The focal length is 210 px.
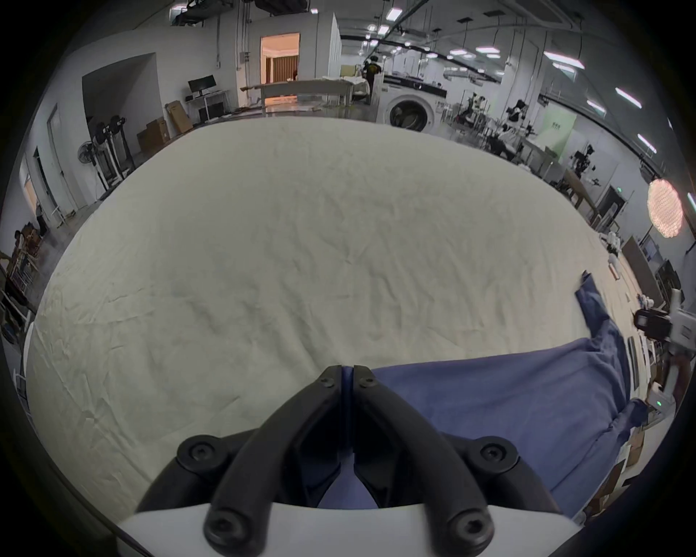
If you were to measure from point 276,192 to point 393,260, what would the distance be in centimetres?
18.8

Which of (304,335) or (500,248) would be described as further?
(500,248)

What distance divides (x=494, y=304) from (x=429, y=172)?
0.987ft

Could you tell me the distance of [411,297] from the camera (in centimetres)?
18.3

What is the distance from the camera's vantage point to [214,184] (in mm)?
273

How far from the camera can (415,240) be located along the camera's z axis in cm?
22.9

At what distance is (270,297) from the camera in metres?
0.168

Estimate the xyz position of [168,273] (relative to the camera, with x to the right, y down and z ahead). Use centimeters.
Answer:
(-19.4, -0.5, 16.6)

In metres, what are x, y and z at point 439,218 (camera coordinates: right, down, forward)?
(0.128, -0.084, 0.263)

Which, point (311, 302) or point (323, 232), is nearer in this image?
point (311, 302)

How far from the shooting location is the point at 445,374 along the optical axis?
118 millimetres

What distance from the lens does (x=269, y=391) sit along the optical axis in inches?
4.91

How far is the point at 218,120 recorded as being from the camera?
3260 millimetres

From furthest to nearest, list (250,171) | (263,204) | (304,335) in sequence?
(250,171) > (263,204) > (304,335)

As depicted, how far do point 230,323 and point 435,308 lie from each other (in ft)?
0.596

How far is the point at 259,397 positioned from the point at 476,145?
17.447 feet

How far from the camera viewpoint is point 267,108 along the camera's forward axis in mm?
3896

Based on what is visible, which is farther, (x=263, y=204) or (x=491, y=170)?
(x=491, y=170)

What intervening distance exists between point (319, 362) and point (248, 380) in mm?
55

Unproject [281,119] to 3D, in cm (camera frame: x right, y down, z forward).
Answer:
(-24.5, -58.4, 57.8)

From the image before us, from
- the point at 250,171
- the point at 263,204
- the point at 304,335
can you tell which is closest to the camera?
the point at 304,335

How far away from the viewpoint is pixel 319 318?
0.162 metres

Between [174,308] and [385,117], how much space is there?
1985 millimetres
